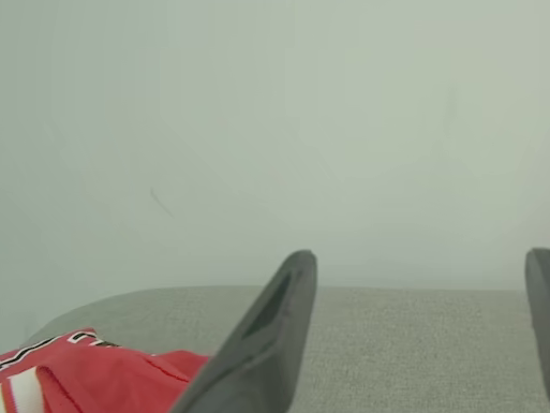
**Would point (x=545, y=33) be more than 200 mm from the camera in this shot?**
Yes.

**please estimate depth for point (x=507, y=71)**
493 mm.

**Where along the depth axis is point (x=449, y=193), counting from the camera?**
548 mm.

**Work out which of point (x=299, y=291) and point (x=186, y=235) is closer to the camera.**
Point (x=299, y=291).

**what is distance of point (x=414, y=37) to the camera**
508 mm.

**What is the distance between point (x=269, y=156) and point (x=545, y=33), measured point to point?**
310 mm.

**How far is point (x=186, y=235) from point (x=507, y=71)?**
401 mm.

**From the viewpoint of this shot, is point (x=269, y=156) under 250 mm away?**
No.

